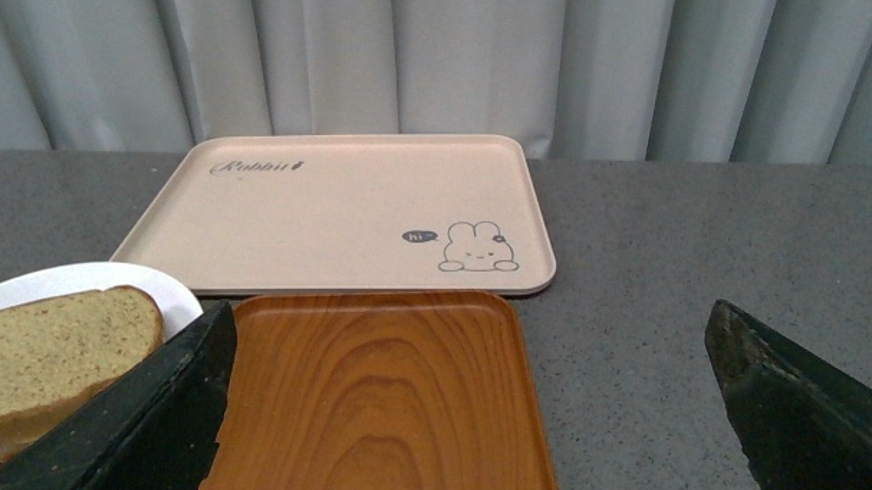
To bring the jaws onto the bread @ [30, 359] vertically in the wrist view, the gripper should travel 17.7 cm down.
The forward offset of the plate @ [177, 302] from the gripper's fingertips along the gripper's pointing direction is 23.9 cm.
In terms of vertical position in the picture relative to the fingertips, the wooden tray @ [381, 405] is further down.
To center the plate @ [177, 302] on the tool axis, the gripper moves 18.0 cm left and 21.0 cm down.
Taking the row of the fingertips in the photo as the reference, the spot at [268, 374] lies below it.
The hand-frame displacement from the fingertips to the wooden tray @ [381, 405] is 2.9 cm left, 23.8 cm down and 17.3 cm forward.
